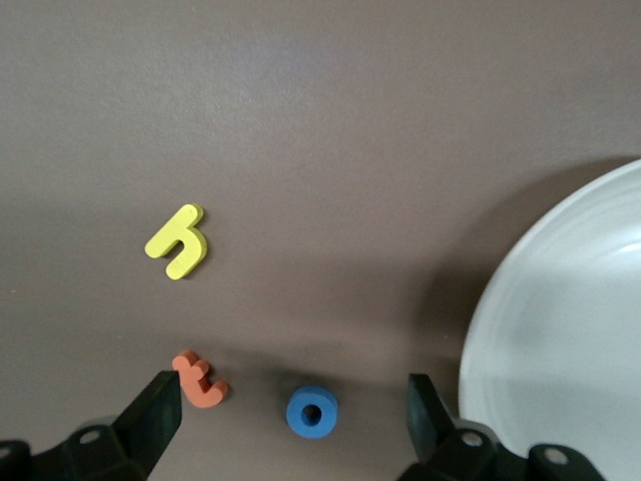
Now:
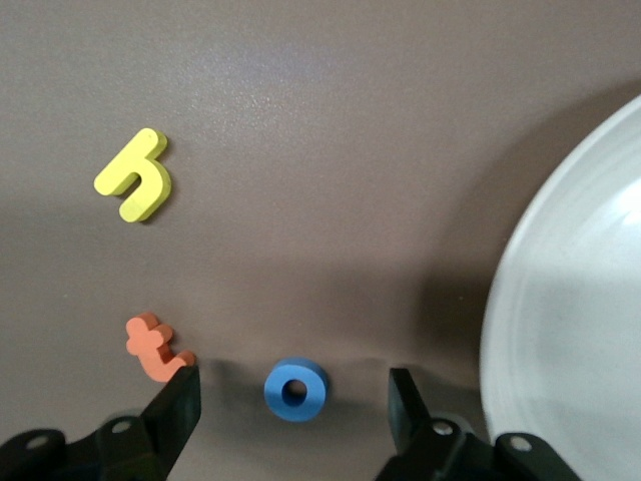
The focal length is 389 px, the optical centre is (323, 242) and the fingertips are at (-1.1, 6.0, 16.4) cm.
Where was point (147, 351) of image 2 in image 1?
[190, 383]
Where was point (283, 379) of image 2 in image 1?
[302, 404]
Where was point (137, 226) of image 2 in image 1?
[180, 282]
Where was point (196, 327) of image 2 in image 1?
[229, 361]
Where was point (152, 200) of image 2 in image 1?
[193, 261]
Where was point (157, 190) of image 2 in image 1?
[197, 253]
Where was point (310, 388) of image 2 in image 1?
[324, 410]
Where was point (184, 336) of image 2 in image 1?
[219, 369]
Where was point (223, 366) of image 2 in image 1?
[253, 394]
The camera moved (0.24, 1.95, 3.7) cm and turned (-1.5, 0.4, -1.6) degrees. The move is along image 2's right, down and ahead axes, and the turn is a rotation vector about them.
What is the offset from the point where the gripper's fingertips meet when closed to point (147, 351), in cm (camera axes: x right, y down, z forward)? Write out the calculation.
Same point in image 1: (190, 383)
Lens distortion: small
With the camera's turn undone = (190, 383) rotated by (1.5, -0.4, 1.6) degrees = (184, 368)
Shift in x = 184 - 147 = 37 px
Pixels from centre = 184 - 323 = -139 px
Depth = (focal length × move right - pixels from centre × move ahead) / shift = (389 × 0.24 - (-139) × 3.7) / 37 = (93.36 - (-514.3)) / 37 = 607.66 / 37 = 16.4 cm
Right of the camera = (x - centre x) × depth / focal length = (147 - 323) × 16.4 / 389 = -7.4 cm
Down from the camera = (y - centre y) × depth / focal length = (351 - 242) × 16.4 / 389 = 4.6 cm
From the fingertips = (right, down, depth) - fingertips = (-7.4, 4.6, 16.4) - (-1.1, 6.0, 16.4) = (-6.3, -1.4, 0.0) cm
Is that point where the fingertips would close? no
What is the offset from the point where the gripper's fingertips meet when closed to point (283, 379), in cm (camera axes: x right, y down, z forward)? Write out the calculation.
Same point in image 1: (302, 404)
Lens distortion: small
With the camera's turn undone = (302, 404) rotated by (1.5, -0.4, 1.6) degrees = (295, 392)
Shift in y = 392 - 379 = 13 px
Pixels from centre = 392 - 242 = 150 px
Depth = (focal length × move down - pixels from centre × move ahead) / shift = (389 × 1.95 - 150 × 3.7) / 13 = (758.55 - 555) / 13 = 203.55 / 13 = 15.7 cm
Right of the camera = (x - centre x) × depth / focal length = (283 - 323) × 15.7 / 389 = -1.6 cm
Down from the camera = (y - centre y) × depth / focal length = (379 - 242) × 15.7 / 389 = 5.5 cm
From the fingertips = (right, down, depth) - fingertips = (-1.6, 5.5, 15.7) - (-1.1, 6.0, 16.4) = (-0.5, -0.5, -0.7) cm
Is that point where the fingertips would close? yes
